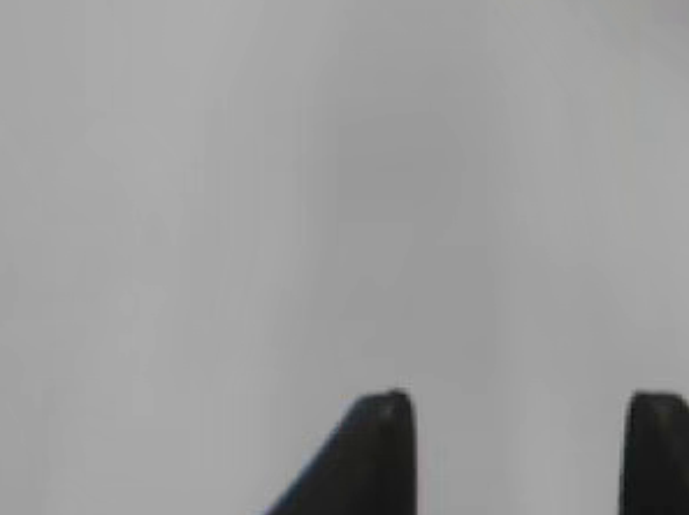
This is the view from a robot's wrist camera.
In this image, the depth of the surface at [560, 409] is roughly 31.3cm.
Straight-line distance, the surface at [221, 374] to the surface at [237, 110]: 10.8cm.
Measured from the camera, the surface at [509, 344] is 32.8cm away.
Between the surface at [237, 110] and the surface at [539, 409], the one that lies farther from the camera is the surface at [237, 110].
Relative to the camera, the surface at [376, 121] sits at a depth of 39.2cm.
